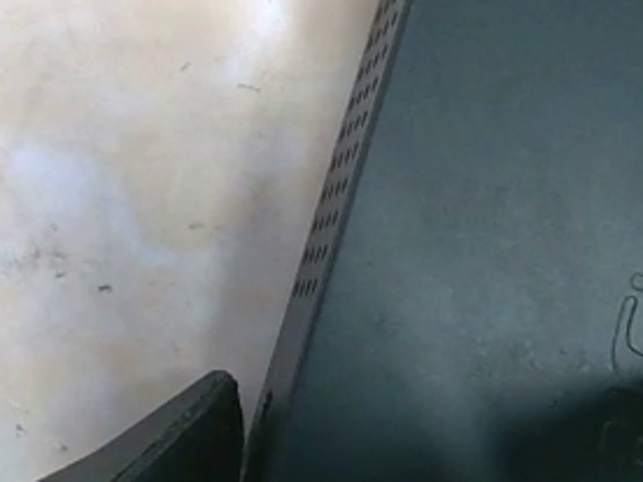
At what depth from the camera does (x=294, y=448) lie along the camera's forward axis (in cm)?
13.2

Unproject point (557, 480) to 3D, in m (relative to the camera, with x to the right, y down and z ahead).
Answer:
(0.033, 0.033, 0.136)

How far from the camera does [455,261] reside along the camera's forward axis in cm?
13.6

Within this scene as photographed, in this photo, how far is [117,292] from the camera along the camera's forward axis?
155 millimetres

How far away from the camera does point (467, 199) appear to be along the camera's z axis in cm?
13.7

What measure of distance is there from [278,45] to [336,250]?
4.3 cm

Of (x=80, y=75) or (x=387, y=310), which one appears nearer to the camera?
(x=387, y=310)

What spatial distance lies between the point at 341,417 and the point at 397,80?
0.150 feet

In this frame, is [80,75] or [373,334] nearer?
[373,334]

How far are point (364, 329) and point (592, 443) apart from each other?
37 millimetres

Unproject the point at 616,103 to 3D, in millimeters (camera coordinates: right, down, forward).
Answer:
(42, -20, 141)

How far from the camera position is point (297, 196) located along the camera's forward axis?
0.16 metres

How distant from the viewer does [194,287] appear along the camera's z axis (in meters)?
0.16

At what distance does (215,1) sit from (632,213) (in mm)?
72

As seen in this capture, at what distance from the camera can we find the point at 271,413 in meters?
0.14

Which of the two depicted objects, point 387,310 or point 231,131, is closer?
point 387,310

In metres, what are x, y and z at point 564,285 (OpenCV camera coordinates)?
(0.034, 0.006, 0.138)

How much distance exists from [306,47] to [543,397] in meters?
0.07

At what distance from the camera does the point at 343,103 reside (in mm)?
163

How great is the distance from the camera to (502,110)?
13.8cm
